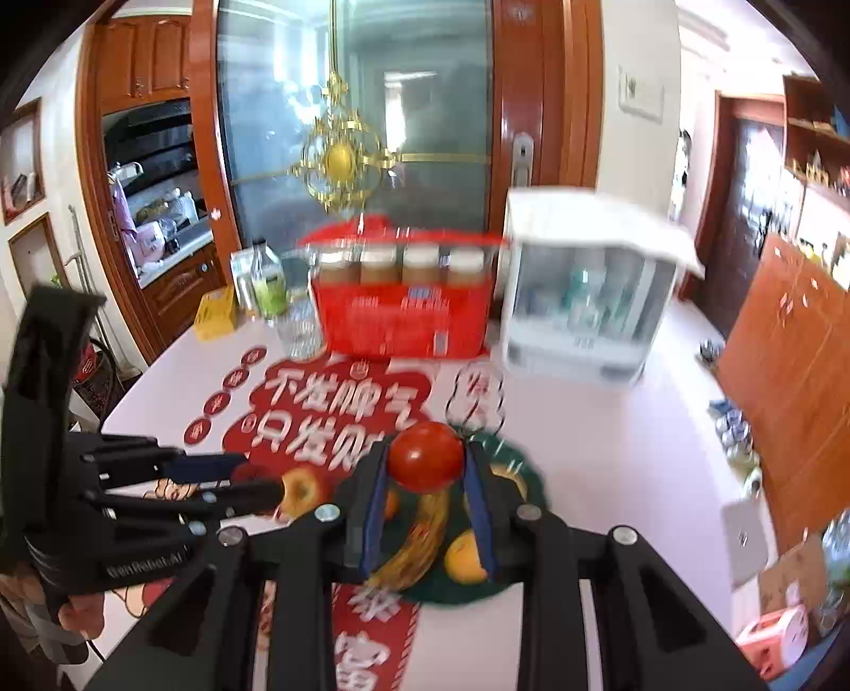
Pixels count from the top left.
depth from camera for the banana
Use centimeters. Leave out the unit.
30.0

I'd like the distance from the camera to the orange. Use centimeters. Leave out the unit.
27.3

Tell me how wide the smooth red tomato is. Use centimeters. Leave out the unit.
2.8

How far is the apple from me, looking through this camera, in centimeters? Leave out the unit.
32.7

how far away is the smooth red tomato from the camera in this shot
Use centimeters. Leave out the unit.
10.7

